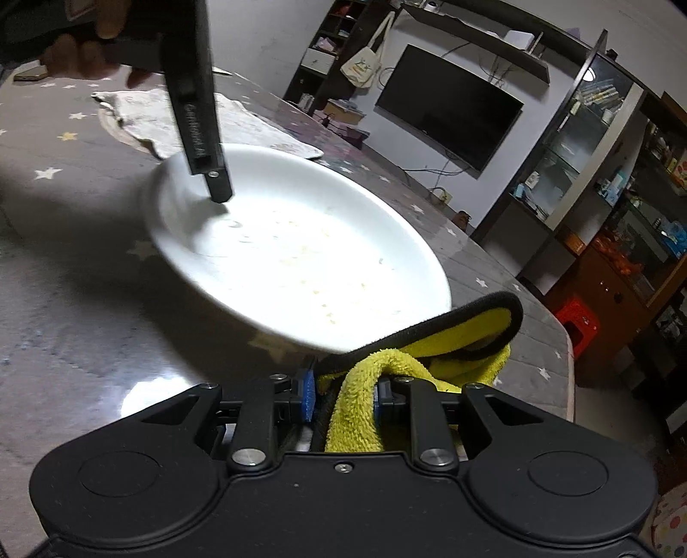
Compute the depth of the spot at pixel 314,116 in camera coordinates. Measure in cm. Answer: 232 centimeters
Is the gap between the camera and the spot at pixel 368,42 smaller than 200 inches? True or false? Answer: true
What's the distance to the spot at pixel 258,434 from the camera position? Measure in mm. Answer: 63 millimeters
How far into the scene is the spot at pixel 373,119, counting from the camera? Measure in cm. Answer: 240 centimeters
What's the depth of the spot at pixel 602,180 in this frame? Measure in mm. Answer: 1355 millimeters
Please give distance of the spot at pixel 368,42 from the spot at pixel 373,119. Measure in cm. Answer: 70 centimeters
